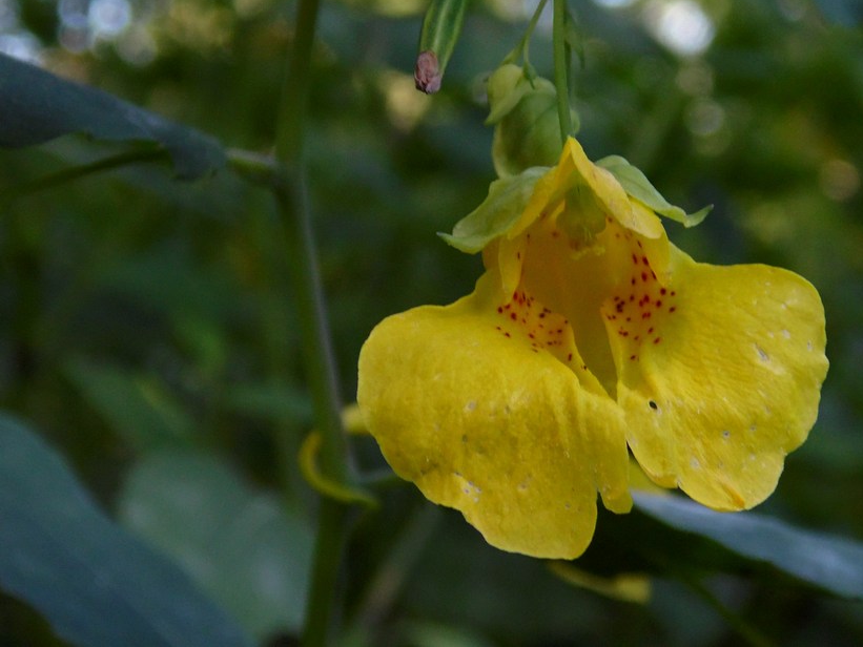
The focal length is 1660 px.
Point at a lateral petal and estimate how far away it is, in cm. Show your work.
Pixel: (497, 420)
Edge pixels: (391, 316), (596, 514)
Span in pixels = √((596 - 391)² + (514 - 316)²) = 285 px
Actual span ≈ 1.7 cm
Depth = focal length × actual span / span in pixels = 1660 × 1.7 / 285 = 9.9 cm
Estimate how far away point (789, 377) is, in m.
0.102
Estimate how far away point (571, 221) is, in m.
0.110
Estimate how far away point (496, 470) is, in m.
0.097
